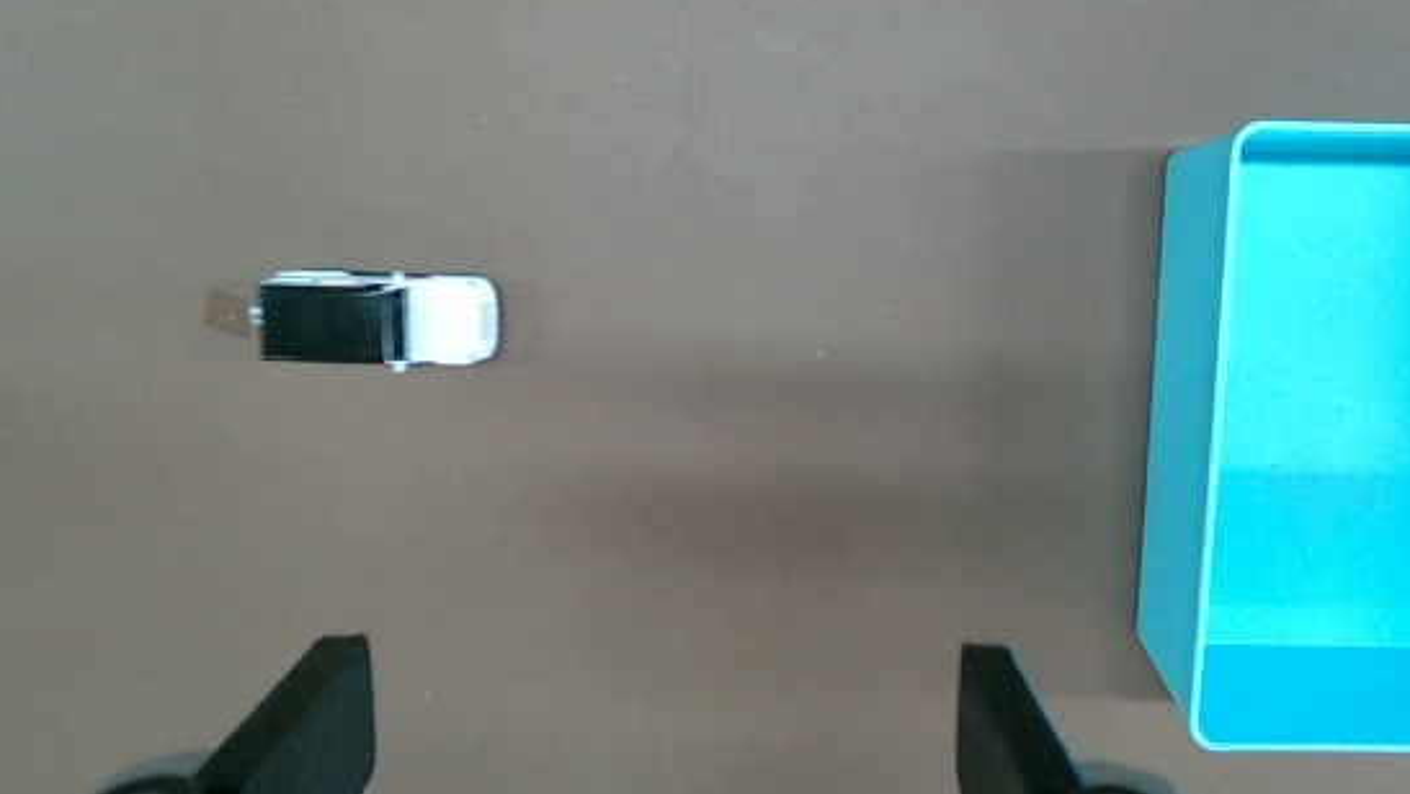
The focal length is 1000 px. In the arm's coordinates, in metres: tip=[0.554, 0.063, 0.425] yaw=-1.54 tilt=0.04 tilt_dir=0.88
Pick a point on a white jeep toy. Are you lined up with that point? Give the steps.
White jeep toy: pixel (380, 323)
Going straight down, the gripper lands at: (737, 339)
Error right in the image ≈ -0.180 m
Error up in the image ≈ 0.022 m
Image right, in the arm's axes = (cos(yaw), sin(yaw)) = (cos(-1.54), sin(-1.54)) = (0.031, -1.000)
Image up, in the arm's axes = (-sin(yaw), cos(yaw)) = (1.000, 0.031)
Move = error right × image right + error up × image up = -0.180 × (0.031, -1.000) + 0.022 × (1.000, 0.031) = (0.016, 0.181) m
Target = tip + move = (0.554, 0.063) + (0.016, 0.181) = (0.570, 0.244) m
Length of the move = √(0.016² + 0.181²) = 0.182 m
Lined up (within 0.02 m)? 0.182 ≥ 0.02, so no
